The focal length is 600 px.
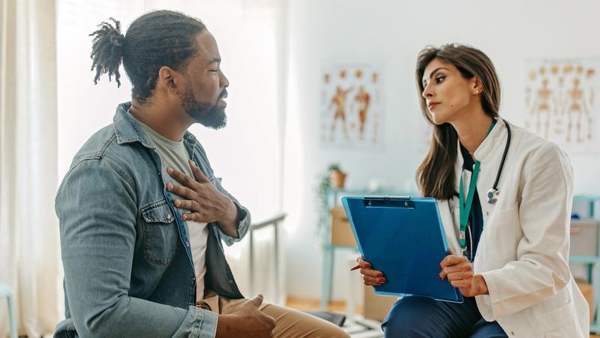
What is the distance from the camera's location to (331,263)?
4469mm

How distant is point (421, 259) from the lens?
1582mm

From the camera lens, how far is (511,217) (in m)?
1.68

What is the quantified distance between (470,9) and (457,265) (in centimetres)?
313

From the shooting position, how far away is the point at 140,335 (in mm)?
1258

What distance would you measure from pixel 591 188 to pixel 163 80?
11.3ft

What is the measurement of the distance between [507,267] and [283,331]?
640 millimetres

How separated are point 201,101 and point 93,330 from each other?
0.63m

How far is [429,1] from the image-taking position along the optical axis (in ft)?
14.1

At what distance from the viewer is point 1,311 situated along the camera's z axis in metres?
3.00

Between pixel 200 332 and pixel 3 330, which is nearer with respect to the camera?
pixel 200 332

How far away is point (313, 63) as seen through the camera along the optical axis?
4578 mm

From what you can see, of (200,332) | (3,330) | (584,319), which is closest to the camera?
(200,332)

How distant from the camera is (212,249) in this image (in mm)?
1651

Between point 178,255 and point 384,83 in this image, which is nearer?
point 178,255

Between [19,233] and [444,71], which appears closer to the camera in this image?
[444,71]

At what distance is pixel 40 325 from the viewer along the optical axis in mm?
3215

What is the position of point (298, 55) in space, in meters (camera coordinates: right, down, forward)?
(-0.01, -0.87, 4.62)

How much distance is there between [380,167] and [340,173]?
0.36 m

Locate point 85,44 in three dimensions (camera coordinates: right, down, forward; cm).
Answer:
(-112, -65, 312)

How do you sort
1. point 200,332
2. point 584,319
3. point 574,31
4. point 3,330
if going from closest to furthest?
point 200,332 < point 584,319 < point 3,330 < point 574,31

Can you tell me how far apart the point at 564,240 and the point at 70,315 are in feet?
4.20

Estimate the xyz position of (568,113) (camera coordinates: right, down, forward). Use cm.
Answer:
(183, -38, 409)
